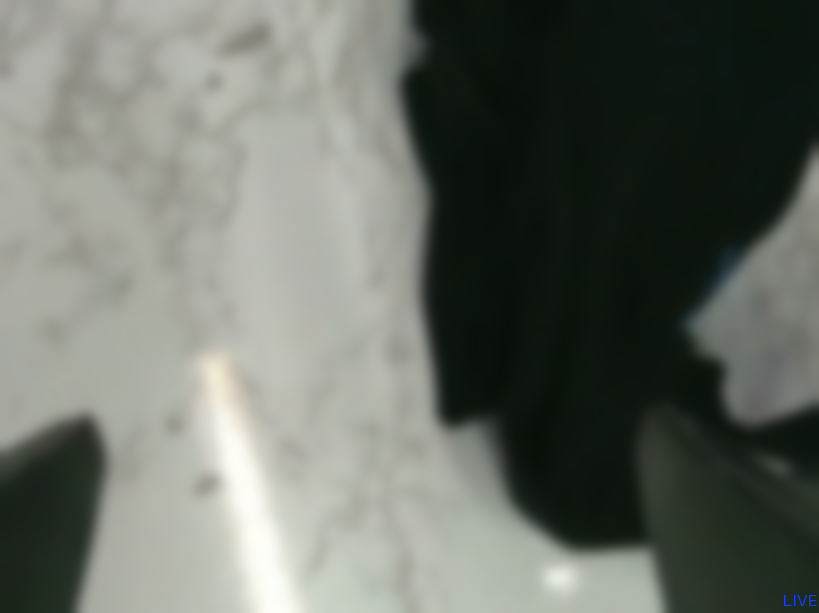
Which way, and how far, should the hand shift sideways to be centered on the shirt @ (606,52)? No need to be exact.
right: 9 cm
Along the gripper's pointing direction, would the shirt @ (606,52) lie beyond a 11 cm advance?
yes
